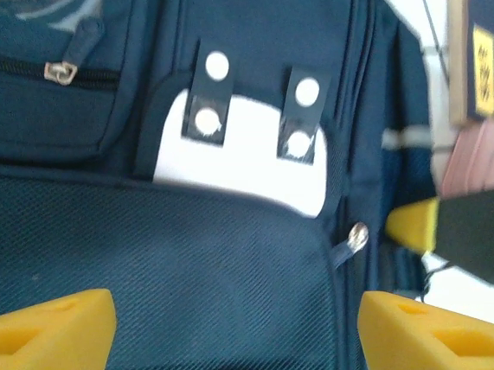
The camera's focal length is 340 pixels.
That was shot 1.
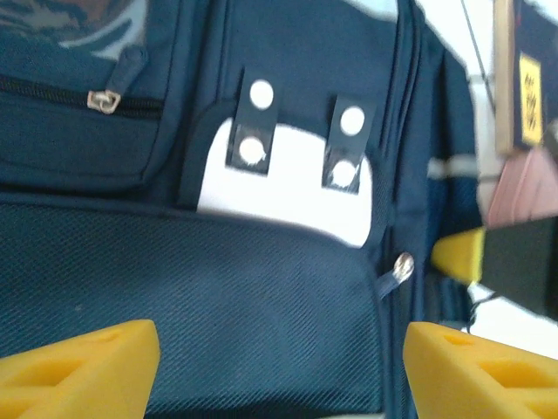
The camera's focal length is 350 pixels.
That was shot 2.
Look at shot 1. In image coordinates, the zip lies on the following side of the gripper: left.
